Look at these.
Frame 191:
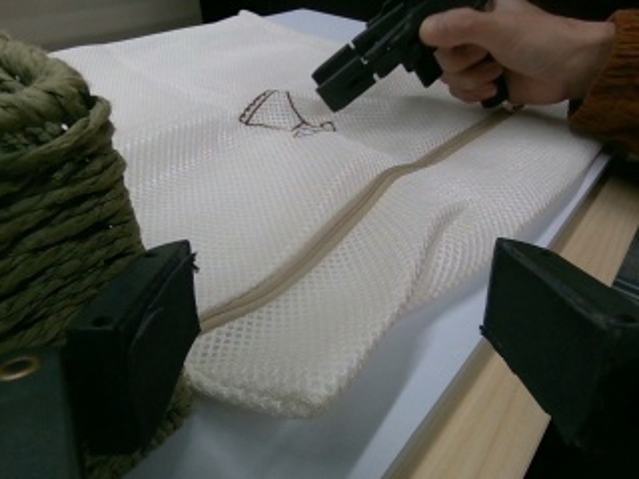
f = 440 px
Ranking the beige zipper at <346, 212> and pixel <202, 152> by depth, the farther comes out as pixel <202, 152>.
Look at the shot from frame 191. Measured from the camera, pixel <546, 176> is 29.1 centimetres away.
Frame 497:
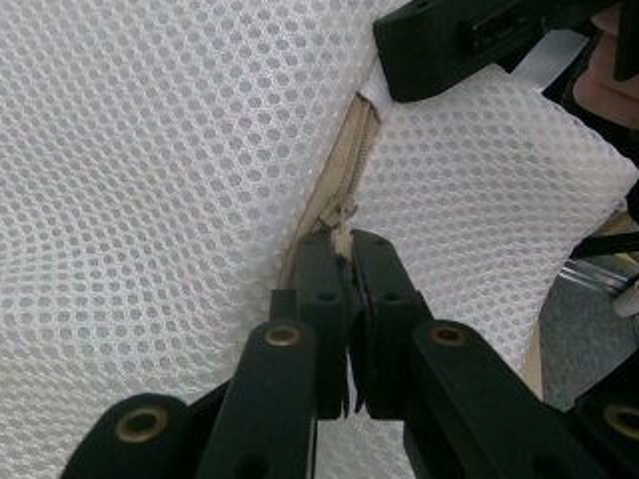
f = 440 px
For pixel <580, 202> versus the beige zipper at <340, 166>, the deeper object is pixel <580, 202>.
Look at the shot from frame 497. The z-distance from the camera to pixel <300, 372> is 6.2 centimetres.
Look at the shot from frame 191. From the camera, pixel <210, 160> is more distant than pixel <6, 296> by 20.5 centimetres.
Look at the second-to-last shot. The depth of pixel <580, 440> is 7.3 centimetres.
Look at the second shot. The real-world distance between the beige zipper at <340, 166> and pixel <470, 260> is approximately 6.8 centimetres.
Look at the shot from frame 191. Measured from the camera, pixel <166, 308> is 8.0 centimetres away.
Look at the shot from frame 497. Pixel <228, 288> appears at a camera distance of 10.3 centimetres.
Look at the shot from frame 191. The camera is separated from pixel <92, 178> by 8.3 centimetres.
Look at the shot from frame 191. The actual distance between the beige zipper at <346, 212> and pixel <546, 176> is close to 14.4 centimetres.
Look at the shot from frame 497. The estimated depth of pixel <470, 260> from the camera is 15.0 centimetres.
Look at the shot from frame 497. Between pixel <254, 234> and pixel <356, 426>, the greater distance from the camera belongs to pixel <356, 426>.
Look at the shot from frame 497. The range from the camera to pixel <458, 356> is 6.4 centimetres.
